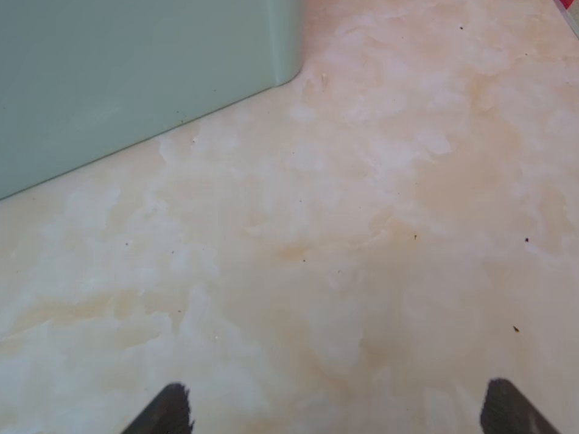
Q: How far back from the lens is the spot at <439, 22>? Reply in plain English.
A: That's 27.6 centimeters.
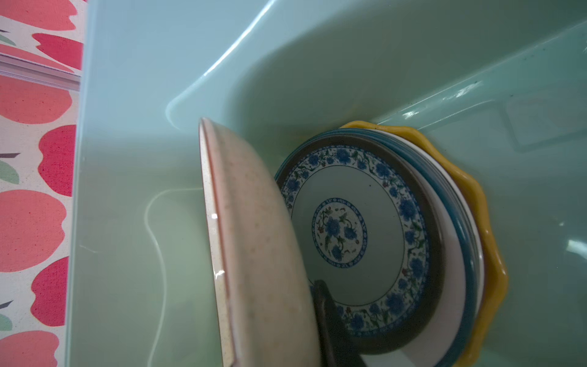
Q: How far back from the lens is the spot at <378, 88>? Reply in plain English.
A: That's 15.3 centimeters.
